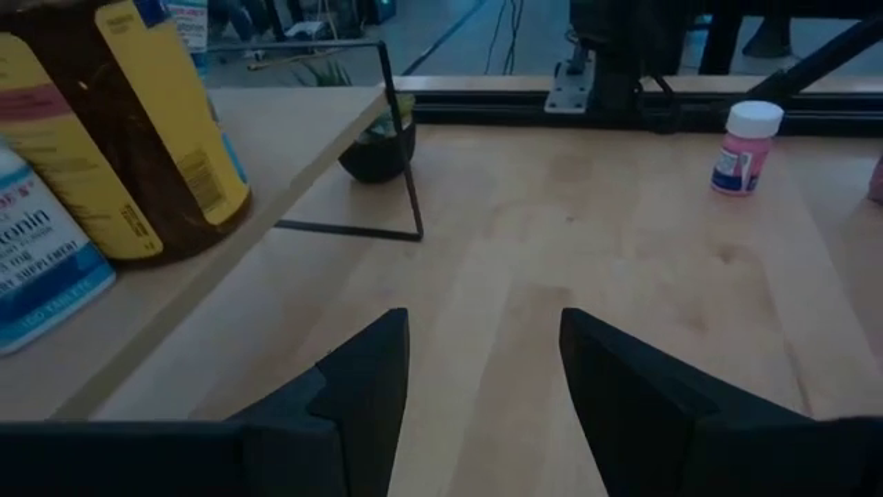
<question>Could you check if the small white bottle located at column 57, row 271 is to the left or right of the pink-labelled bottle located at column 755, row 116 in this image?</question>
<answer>Left.</answer>
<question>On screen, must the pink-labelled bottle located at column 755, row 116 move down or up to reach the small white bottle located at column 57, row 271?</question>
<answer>Down.</answer>
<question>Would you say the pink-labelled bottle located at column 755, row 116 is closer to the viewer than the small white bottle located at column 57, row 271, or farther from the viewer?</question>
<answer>Farther.</answer>
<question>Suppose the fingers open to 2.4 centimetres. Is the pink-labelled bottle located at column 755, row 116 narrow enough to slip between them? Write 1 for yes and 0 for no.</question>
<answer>0</answer>
